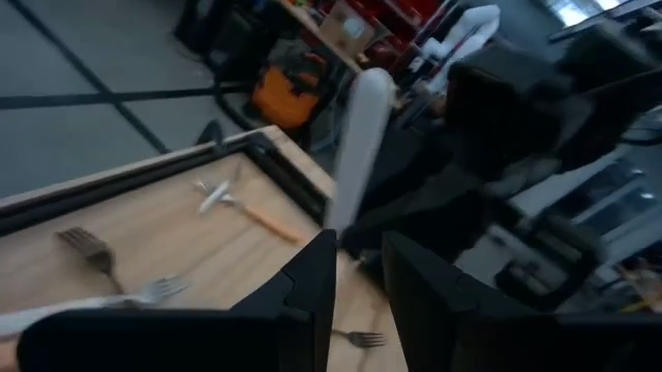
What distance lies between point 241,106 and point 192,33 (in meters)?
0.789

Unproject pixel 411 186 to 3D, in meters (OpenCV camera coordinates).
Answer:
(0.051, -0.002, 0.218)

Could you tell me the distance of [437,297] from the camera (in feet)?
0.213

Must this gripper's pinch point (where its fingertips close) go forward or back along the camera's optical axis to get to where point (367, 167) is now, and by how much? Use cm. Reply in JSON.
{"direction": "forward", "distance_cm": 4.2}

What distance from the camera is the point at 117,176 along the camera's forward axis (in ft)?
1.389

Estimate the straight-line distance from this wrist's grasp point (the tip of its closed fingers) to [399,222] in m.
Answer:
0.077

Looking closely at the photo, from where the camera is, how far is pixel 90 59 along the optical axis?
1917 mm

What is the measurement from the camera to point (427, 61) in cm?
235.6

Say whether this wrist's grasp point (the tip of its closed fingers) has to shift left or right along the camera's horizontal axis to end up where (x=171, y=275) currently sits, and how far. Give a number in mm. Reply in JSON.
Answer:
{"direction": "left", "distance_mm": 200}

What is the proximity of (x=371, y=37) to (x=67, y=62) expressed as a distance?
199.1 cm

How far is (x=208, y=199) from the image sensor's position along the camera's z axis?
1.641 ft

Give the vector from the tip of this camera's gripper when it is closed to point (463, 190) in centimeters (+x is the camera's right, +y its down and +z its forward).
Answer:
(6.1, -1.8, 7.2)

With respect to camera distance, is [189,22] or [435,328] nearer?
[435,328]

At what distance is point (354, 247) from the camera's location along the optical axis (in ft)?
0.585

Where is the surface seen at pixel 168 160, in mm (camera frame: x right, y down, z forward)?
(-247, -43, 499)

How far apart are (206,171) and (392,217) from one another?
0.448 meters

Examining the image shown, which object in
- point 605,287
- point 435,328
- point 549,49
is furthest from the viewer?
point 605,287

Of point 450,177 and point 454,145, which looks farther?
point 454,145

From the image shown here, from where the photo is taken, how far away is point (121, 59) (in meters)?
2.113

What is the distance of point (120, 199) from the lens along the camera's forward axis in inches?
16.35

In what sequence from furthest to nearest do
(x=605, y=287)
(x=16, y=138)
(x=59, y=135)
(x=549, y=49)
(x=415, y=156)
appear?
(x=605, y=287)
(x=549, y=49)
(x=59, y=135)
(x=16, y=138)
(x=415, y=156)

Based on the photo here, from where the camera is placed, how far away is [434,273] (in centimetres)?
7.3

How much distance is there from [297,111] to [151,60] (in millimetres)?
1079

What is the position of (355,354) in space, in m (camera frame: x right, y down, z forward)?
(0.032, 0.242, 0.486)

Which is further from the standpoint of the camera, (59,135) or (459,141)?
(59,135)

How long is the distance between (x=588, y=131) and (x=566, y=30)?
15.654 ft

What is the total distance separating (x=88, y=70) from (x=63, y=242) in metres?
1.987
